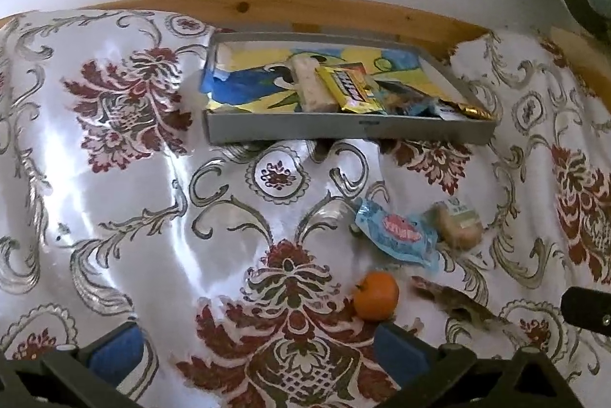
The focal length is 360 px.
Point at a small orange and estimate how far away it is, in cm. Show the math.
Location: (377, 296)
Edges: (370, 322), (380, 271)
Size in the image = sqrt((380 - 370)^2 + (322 - 271)^2) = 52 px
Actual size ≈ 3.9 cm
Distance = focal length * actual size / size in the image = 360 * 3.9 / 52 = 27.0 cm
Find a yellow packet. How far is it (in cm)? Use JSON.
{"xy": [349, 87], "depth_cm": 37.4}
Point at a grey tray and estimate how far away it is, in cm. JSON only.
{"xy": [349, 130], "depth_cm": 36.5}
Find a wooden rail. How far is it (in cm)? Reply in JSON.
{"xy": [281, 9], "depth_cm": 50.9}
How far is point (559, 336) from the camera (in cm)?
19.4
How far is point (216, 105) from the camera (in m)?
0.341
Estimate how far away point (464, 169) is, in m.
0.360
